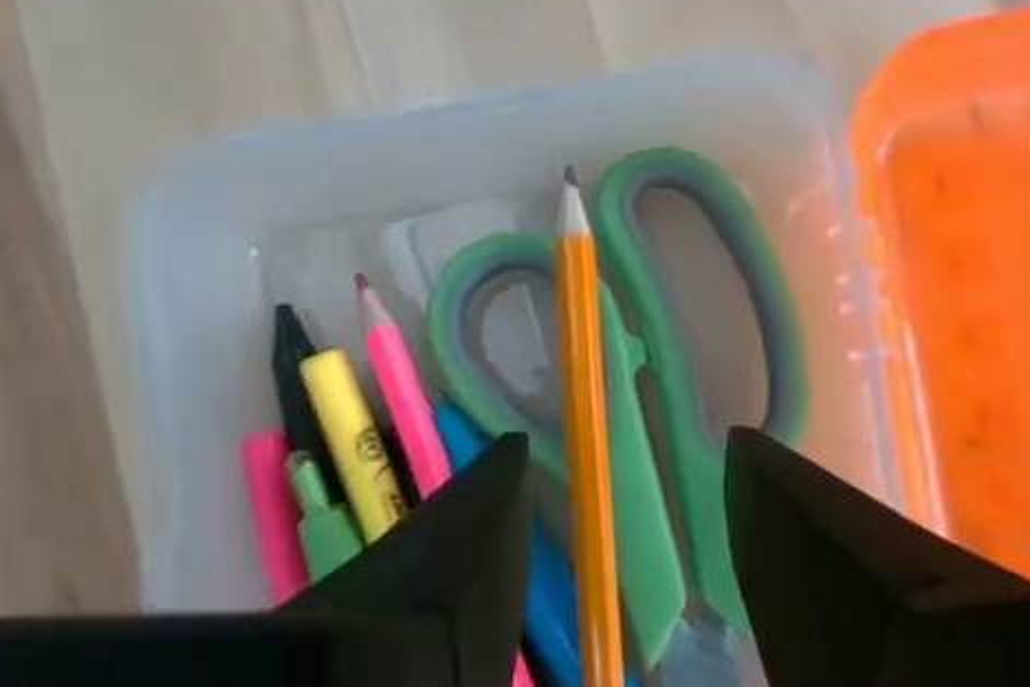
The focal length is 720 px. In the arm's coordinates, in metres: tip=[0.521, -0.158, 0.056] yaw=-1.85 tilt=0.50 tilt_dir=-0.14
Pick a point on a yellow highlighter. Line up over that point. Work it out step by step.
Yellow highlighter: at (326, 368)
Spot straight below the gripper: (623, 451)
Gap right in the image ~ -0.059 m
Gap up in the image ~ 0.015 m
Image right, in the arm's axes = (cos(yaw), sin(yaw)) = (cos(-1.85), sin(-1.85)) = (-0.276, -0.961)
Image up, in the arm's axes = (-sin(yaw), cos(yaw)) = (0.961, -0.276)
Move = gap right * image right + gap up * image up = -0.059 * (-0.276, -0.961) + 0.015 * (0.961, -0.276) = (0.031, 0.053) m
Goal = tip + move = (0.521, -0.158) + (0.031, 0.053) = (0.552, -0.105) m
Distance to move = sqrt(0.031**2 + 0.053**2) = 0.061 m
Already lined up (within 0.02 m)? 0.061 >= 0.02, so no
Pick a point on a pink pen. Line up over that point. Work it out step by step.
Pink pen: at (390, 355)
Spot straight below the gripper: (623, 451)
Gap right in the image ~ -0.046 m
Gap up in the image ~ 0.018 m
Image right, in the arm's axes = (cos(yaw), sin(yaw)) = (cos(-1.85), sin(-1.85)) = (-0.276, -0.961)
Image up, in the arm's axes = (-sin(yaw), cos(yaw)) = (0.961, -0.276)
Move = gap right * image right + gap up * image up = -0.046 * (-0.276, -0.961) + 0.018 * (0.961, -0.276) = (0.030, 0.039) m
Goal = tip + move = (0.521, -0.158) + (0.030, 0.039) = (0.551, -0.119) m
Distance to move = sqrt(0.030**2 + 0.039**2) = 0.049 m
Already lined up (within 0.02 m)? 0.049 >= 0.02, so no
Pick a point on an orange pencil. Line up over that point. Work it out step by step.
Orange pencil: at (579, 320)
Spot straight below the gripper: (623, 451)
Gap right in the image ~ -0.008 m
Gap up in the image ~ 0.025 m
Image right, in the arm's axes = (cos(yaw), sin(yaw)) = (cos(-1.85), sin(-1.85)) = (-0.276, -0.961)
Image up, in the arm's axes = (-sin(yaw), cos(yaw)) = (0.961, -0.276)
Move = gap right * image right + gap up * image up = -0.008 * (-0.276, -0.961) + 0.025 * (0.961, -0.276) = (0.026, 0.001) m
Goal = tip + move = (0.521, -0.158) + (0.026, 0.001) = (0.547, -0.157) m
Distance to move = sqrt(0.026**2 + 0.001**2) = 0.026 m
Already lined up (within 0.02 m)? 0.026 >= 0.02, so no
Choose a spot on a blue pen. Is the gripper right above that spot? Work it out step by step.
Blue pen: at (551, 597)
Spot straight below the gripper: (623, 451)
Gap right in the image ~ -0.015 m
Gap up in the image ~ -0.028 m
Image right, in the arm's axes = (cos(yaw), sin(yaw)) = (cos(-1.85), sin(-1.85)) = (-0.276, -0.961)
Image up, in the arm's axes = (-sin(yaw), cos(yaw)) = (0.961, -0.276)
Move = gap right * image right + gap up * image up = -0.015 * (-0.276, -0.961) + (-0.028) * (0.961, -0.276) = (-0.023, 0.022) m
Goal = tip + move = (0.521, -0.158) + (-0.023, 0.022) = (0.498, -0.136) m
Distance to move = sqrt((-0.023)**2 + 0.022**2) = 0.032 m
Lined up (within 0.02 m)? 0.032 >= 0.02, so no
